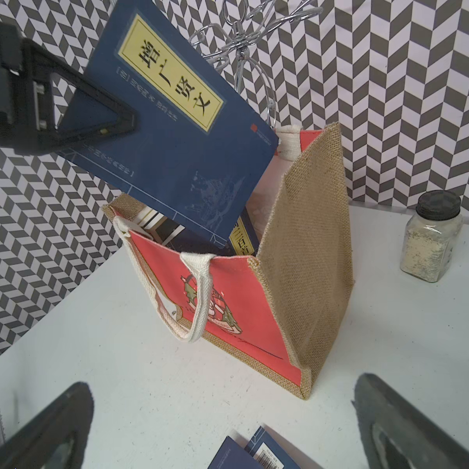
Robot self-check: advance 4 inches in gripper direction; still short of the tilted navy book seen at 177,134? Reply YES or NO.
Answer:
YES
Give the two-axis move, ignoring depth, that centers the gripper on the tilted navy book seen at 177,134. I need it in inches. Reply in plain English.
Answer:
To face the tilted navy book seen at 177,134 head-on, the hand should translate 1.0 inches to the left and 2.5 inches up.
